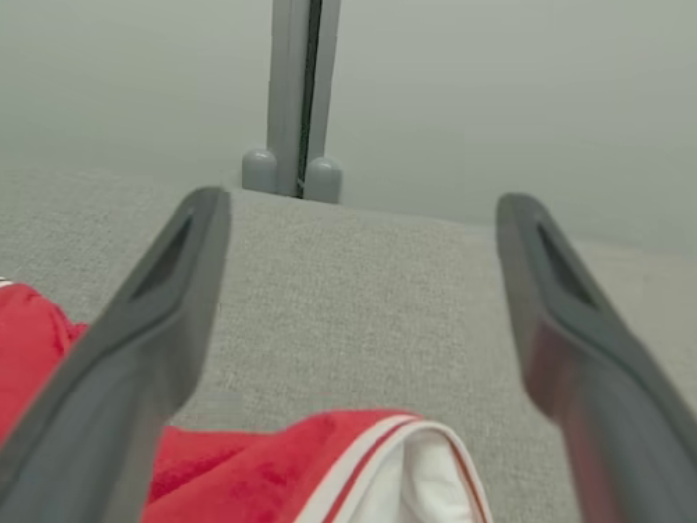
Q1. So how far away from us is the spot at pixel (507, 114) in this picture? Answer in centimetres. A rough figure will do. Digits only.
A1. 69

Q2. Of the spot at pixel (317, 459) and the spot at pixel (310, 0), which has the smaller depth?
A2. spot at pixel (317, 459)

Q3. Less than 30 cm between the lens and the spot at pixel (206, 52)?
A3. Nope

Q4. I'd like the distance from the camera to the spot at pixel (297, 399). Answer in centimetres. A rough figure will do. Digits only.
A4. 31

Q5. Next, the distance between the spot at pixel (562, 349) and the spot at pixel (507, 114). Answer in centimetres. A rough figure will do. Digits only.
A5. 64

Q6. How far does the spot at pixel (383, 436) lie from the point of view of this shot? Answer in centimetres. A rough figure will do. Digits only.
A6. 21

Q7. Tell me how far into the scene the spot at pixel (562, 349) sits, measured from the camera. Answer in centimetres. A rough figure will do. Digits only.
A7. 8

